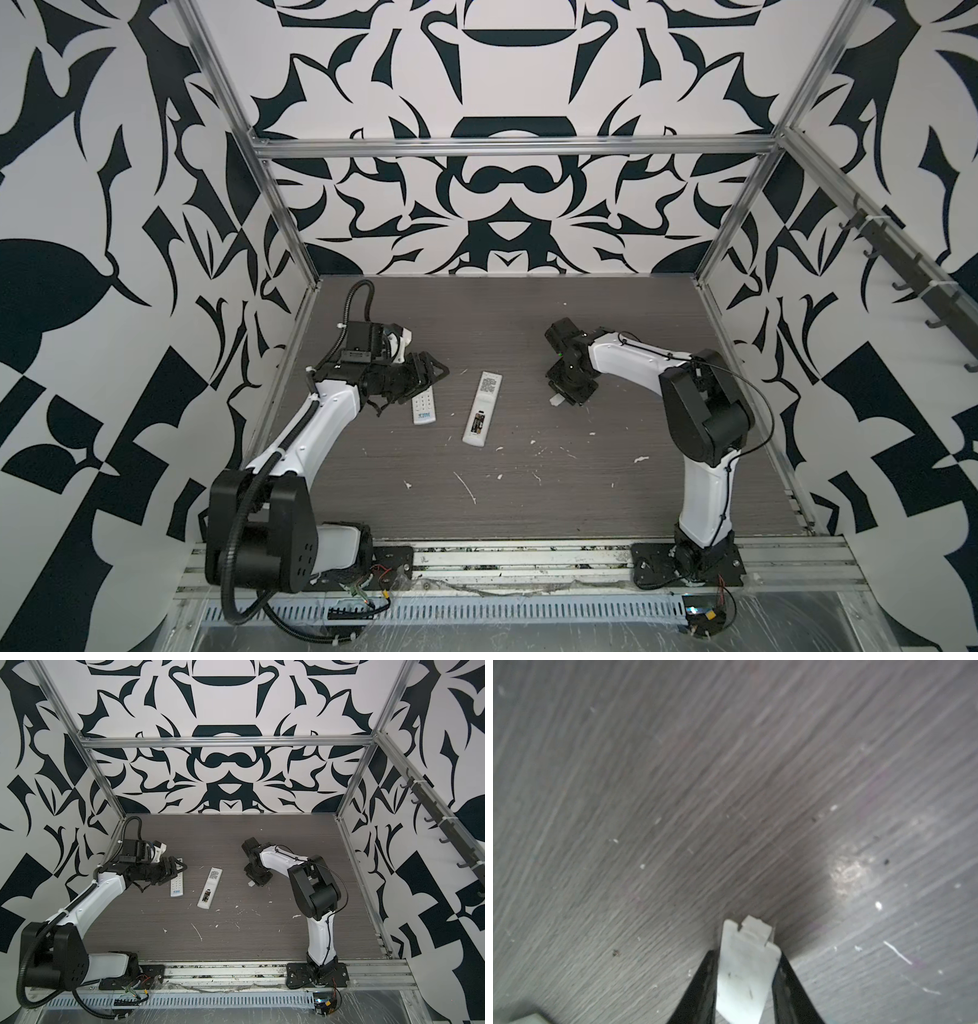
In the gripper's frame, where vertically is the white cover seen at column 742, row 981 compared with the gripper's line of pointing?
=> In the wrist camera image, the vertical offset of the white cover seen at column 742, row 981 from the gripper's pointing line is 0.8 cm down.
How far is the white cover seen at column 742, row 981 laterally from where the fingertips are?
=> Measured sideways from the fingers, the position of the white cover seen at column 742, row 981 is 0.1 cm left.
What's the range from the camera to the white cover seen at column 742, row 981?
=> In camera coordinates, the white cover seen at column 742, row 981 has a depth of 9.5 cm.
